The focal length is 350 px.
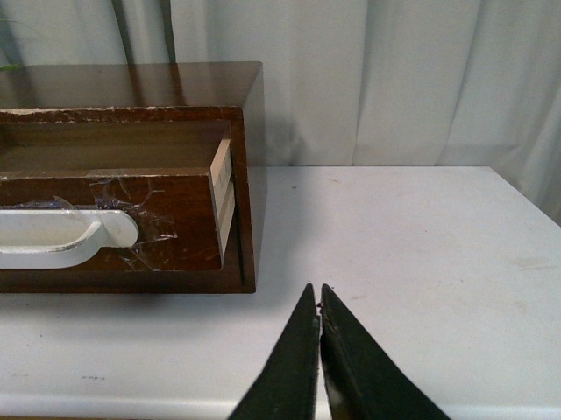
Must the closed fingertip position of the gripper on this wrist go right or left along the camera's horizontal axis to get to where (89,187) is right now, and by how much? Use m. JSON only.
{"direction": "left", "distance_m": 0.127}

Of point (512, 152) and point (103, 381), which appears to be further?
point (512, 152)

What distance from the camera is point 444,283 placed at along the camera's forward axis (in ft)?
1.341

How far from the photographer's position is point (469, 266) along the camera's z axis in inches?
17.07

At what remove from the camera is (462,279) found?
41.2 centimetres

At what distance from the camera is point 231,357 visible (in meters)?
0.326

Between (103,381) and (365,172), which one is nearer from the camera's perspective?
(103,381)

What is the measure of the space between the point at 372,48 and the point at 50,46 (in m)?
0.516

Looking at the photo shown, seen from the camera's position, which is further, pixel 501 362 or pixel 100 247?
pixel 501 362

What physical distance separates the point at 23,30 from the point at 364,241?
2.035ft

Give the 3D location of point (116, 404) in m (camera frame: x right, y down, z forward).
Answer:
(-0.139, 0.161, 0.292)

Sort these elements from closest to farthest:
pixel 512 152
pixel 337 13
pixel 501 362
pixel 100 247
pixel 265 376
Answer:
pixel 265 376 → pixel 100 247 → pixel 501 362 → pixel 337 13 → pixel 512 152

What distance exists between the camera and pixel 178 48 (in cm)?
54.8

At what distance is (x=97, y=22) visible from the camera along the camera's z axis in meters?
0.534

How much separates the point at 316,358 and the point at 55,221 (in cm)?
21.8

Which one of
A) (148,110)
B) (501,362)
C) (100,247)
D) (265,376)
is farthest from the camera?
(501,362)

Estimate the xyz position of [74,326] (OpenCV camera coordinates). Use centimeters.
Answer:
(-21.4, 11.7, 36.0)

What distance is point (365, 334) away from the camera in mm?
78

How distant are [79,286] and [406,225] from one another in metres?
0.436

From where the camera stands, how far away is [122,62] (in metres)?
0.563

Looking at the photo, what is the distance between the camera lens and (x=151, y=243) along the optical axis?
239 millimetres

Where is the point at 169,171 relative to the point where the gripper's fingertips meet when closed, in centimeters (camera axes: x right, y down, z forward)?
(-7.7, -4.9, 11.6)

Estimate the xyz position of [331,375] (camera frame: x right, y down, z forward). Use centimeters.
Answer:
(1.2, 3.8, 8.2)

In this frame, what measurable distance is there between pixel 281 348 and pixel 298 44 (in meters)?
0.560

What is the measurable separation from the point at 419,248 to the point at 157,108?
364 mm

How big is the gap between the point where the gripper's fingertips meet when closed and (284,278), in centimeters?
32.4

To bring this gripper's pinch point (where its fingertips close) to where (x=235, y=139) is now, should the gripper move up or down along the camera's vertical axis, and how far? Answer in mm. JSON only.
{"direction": "up", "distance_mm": 86}
